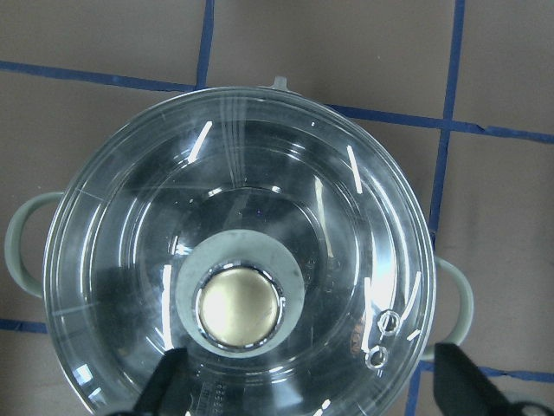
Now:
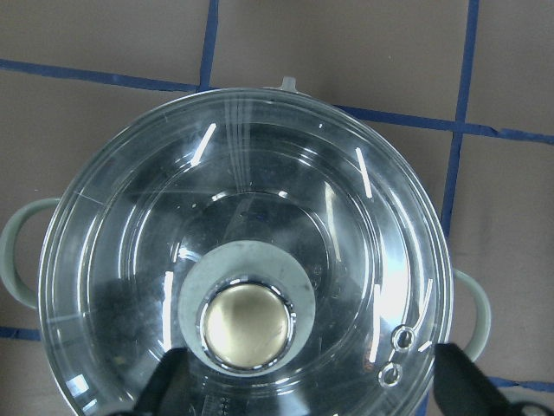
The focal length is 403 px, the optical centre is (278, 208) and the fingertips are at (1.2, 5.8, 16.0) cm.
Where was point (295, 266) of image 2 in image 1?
[285, 253]
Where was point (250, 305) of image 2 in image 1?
[243, 288]
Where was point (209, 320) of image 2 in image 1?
[204, 301]
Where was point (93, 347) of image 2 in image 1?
[96, 332]
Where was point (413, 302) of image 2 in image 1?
[399, 289]
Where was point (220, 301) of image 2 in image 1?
[214, 284]
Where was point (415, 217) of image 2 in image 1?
[400, 209]
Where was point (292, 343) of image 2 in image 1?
[281, 324]
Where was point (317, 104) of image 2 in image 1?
[305, 101]
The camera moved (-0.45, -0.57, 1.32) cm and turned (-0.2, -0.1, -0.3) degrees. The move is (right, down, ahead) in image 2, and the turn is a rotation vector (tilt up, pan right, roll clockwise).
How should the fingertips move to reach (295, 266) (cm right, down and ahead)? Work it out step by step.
In image 1: (285, 253)
Lens distortion: small
Corrected for the turn = (285, 253) rotated by (0.2, 0.1, 0.3) degrees = (285, 252)
Parallax in y = 252 − 266 = -14 px
Pixels from centre = 252 − 208 = 44 px
Depth = (focal length × move down − pixels from centre × move ahead) ÷ parallax = (403 × (-0.57) − 44 × 1.32) ÷ (-14) = (-229.71 − 58.08) ÷ (-14) = -287.79 ÷ (-14) = 20.6 cm
Right of the camera = (x − centre x) × depth ÷ focal length = (295 − 278) × 20.6 ÷ 403 = 0.9 cm
Down from the camera = (y − centre y) × depth ÷ focal length = (266 − 208) × 20.6 ÷ 403 = 3.0 cm
Offset = (right, down, depth) − fingertips = (0.9, 3.0, 20.6) − (1.2, 5.8, 16.0) = (-0.3, -2.8, 4.6) cm
Between the fingers? no
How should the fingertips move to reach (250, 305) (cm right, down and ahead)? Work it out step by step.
In image 1: (243, 288)
Lens distortion: small
Corrected for the turn = (243, 288) rotated by (0.2, 0.1, 0.3) degrees = (243, 286)
Parallax in y = 286 − 305 = -19 px
Pixels from centre = 286 − 208 = 78 px
Depth = (focal length × move down − pixels from centre × move ahead) ÷ parallax = (403 × (-0.57) − 78 × 1.32) ÷ (-19) = (-229.71 − 102.96) ÷ (-19) = -332.67 ÷ (-19) = 17.5 cm
Right of the camera = (x − centre x) × depth ÷ focal length = (250 − 278) × 17.5 ÷ 403 = -1.2 cm
Down from the camera = (y − centre y) × depth ÷ focal length = (305 − 208) × 17.5 ÷ 403 = 4.2 cm
Offset = (right, down, depth) − fingertips = (-1.2, 4.2, 17.5) − (1.2, 5.8, 16.0) = (-2.4, -1.6, 1.5) cm
Between the fingers? no
